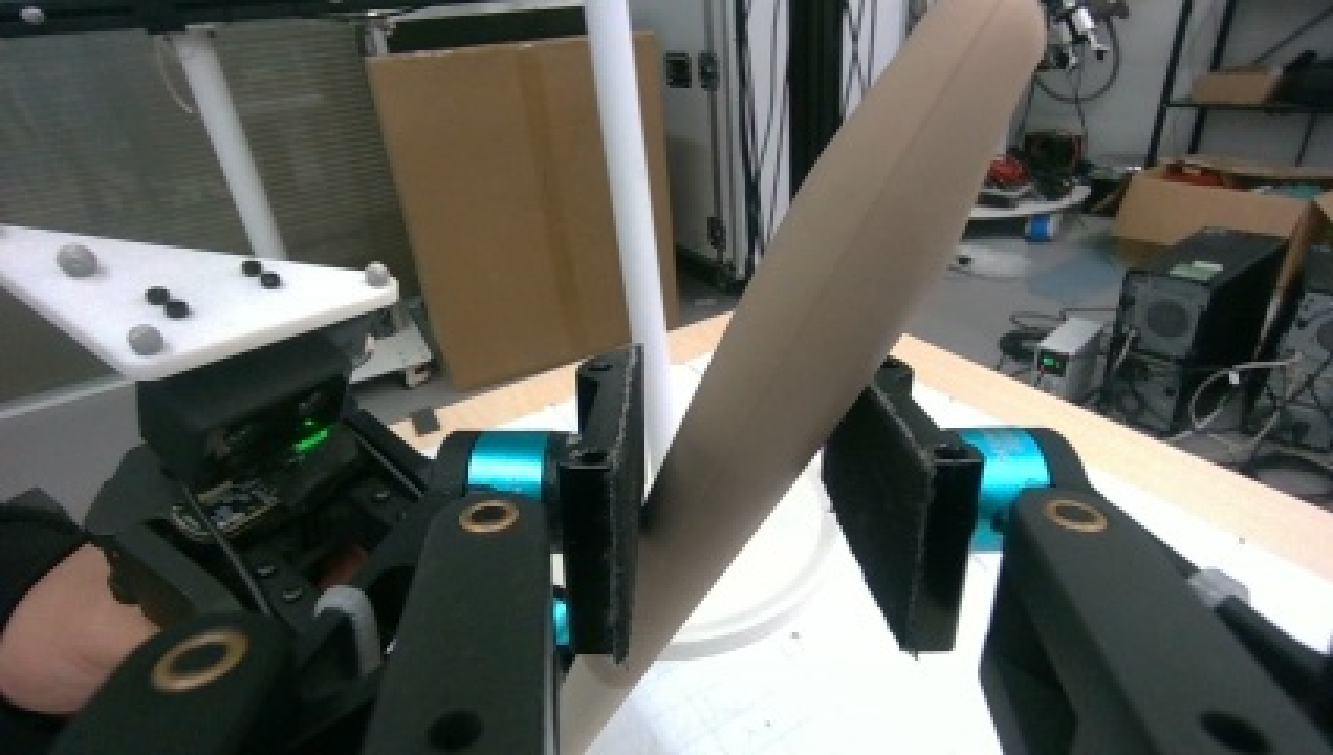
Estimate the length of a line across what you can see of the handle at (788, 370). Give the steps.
Real size ≈ 1.8 cm
Endpoints: (724, 335), (850, 405)
Apparent size = √((850 − 724)² + (405 − 335)²) = 144 px
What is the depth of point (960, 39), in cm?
6.3
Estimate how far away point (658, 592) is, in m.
0.104
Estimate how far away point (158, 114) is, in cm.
201.7
